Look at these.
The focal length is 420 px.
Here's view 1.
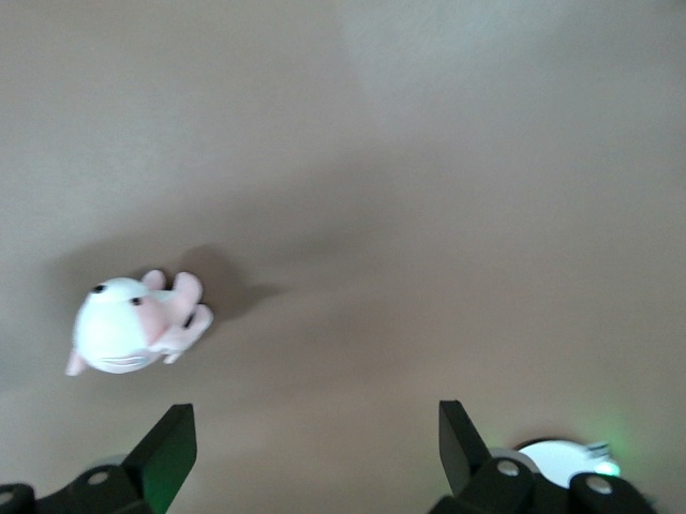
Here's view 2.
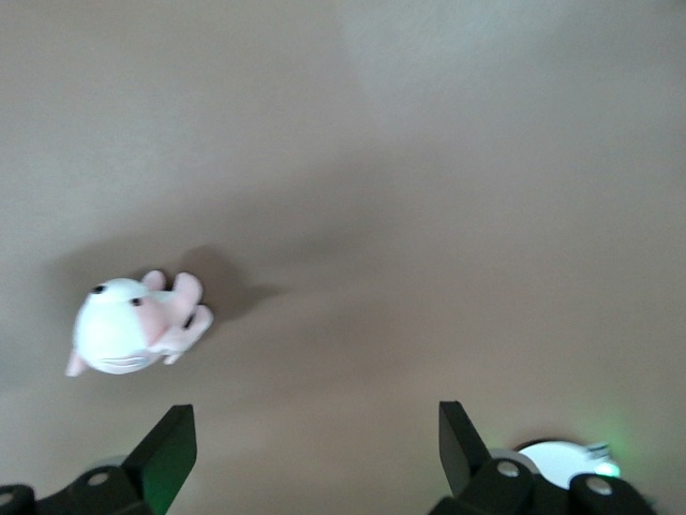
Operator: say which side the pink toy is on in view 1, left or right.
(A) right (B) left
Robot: (B)
